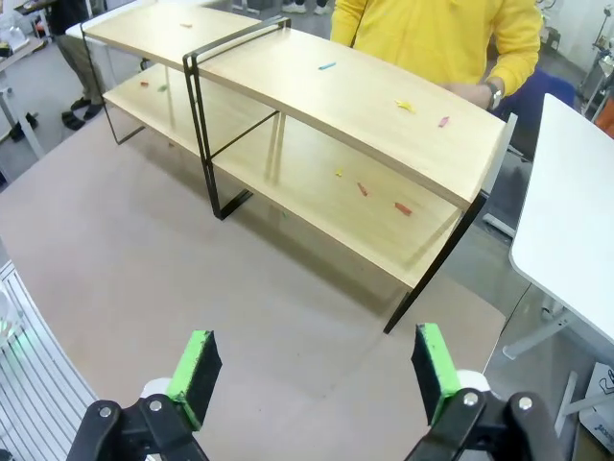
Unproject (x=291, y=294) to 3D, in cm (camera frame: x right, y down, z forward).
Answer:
(-2.9, 10.1, 61.7)

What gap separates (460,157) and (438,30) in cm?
54.4

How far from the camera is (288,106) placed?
379 mm

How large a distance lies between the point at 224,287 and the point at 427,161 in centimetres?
42.4

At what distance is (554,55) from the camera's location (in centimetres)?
381.6

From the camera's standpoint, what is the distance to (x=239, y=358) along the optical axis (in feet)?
1.784

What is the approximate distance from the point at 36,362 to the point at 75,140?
2.031 ft

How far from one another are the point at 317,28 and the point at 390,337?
3.553 m

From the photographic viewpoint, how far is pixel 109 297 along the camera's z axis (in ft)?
1.915

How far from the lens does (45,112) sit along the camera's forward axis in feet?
7.567

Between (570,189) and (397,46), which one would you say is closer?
(397,46)

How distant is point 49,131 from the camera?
2.170m

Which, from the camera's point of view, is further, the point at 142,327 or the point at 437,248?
the point at 142,327

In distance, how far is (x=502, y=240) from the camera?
5.783ft

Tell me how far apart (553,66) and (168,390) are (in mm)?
5390

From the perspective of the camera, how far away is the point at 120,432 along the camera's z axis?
0.256 ft

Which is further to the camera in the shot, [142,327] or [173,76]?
[173,76]

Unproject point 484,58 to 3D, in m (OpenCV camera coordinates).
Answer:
(0.456, -0.461, 0.730)

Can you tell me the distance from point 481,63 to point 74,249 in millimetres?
1062

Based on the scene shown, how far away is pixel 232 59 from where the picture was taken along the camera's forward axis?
43.7cm

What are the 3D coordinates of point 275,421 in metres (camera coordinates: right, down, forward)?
(-0.049, 0.286, 0.490)

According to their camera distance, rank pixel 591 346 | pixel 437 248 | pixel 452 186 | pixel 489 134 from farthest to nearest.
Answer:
pixel 591 346 → pixel 437 248 → pixel 489 134 → pixel 452 186

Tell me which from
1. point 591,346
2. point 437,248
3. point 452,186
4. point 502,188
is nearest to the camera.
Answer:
point 452,186
